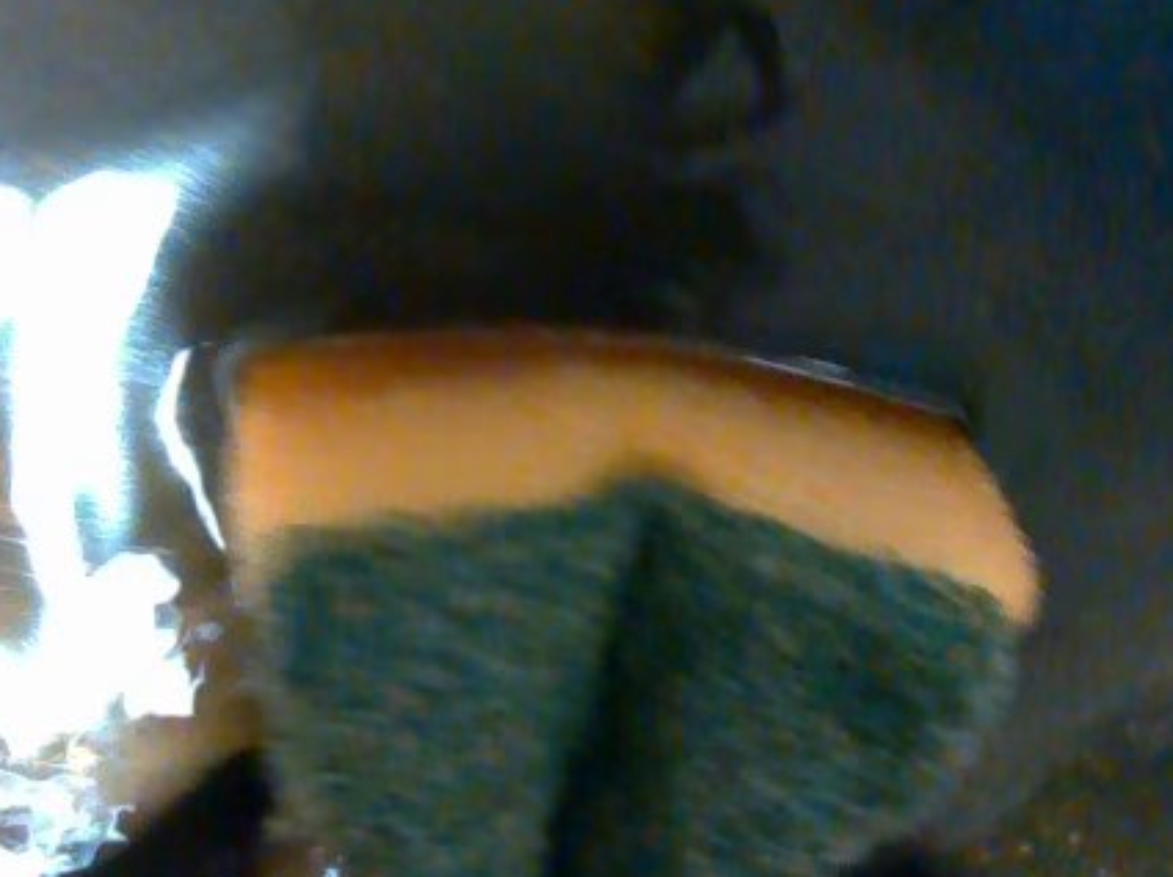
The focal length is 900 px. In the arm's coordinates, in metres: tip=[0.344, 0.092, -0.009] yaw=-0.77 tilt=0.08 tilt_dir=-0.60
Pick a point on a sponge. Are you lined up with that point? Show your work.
Sponge: pixel (636, 583)
Spot straight below the gripper: (502, 779)
Offset right in the image ≈ 0.007 m
Offset up in the image ≈ 0.039 m
Image right, in the arm's axes = (cos(yaw), sin(yaw)) = (cos(-0.77), sin(-0.77)) = (0.718, -0.696)
Image up, in the arm's axes = (-sin(yaw), cos(yaw)) = (0.696, 0.718)
Move = offset right × image right + offset up × image up = 0.007 × (0.718, -0.696) + 0.039 × (0.696, 0.718) = (0.032, 0.023) m
New position = tip + move = (0.344, 0.092) + (0.032, 0.023) = (0.376, 0.115) m
Length of the move = √(0.032² + 0.023²) = 0.039 m
Lined up (within 0.02 m)? 0.039 ≥ 0.02, so no
